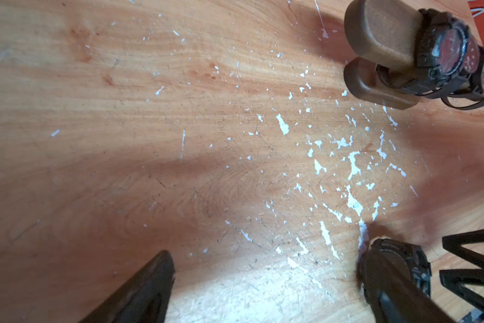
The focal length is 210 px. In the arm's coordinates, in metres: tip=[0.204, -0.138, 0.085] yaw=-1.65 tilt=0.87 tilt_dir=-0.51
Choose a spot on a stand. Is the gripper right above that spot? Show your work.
Stand: pixel (381, 28)
Spot straight below the gripper: (226, 240)
Error right in the picture ≈ 0.097 m
Error up in the picture ≈ 0.153 m
Picture right, in the arm's axes = (cos(yaw), sin(yaw)) = (cos(-1.65), sin(-1.65)) = (-0.079, -0.997)
Picture up, in the arm's axes = (-sin(yaw), cos(yaw)) = (0.997, -0.079)
Move = error right × picture right + error up × picture up = 0.097 × (-0.079, -0.997) + 0.153 × (0.997, -0.079) = (0.145, -0.109) m
New position = tip + move = (0.204, -0.138) + (0.145, -0.109) = (0.349, -0.247) m
Distance to move = √(0.145² + (-0.109)²) = 0.181 m
Lined up (within 0.02 m)? 0.181 ≥ 0.02, so no
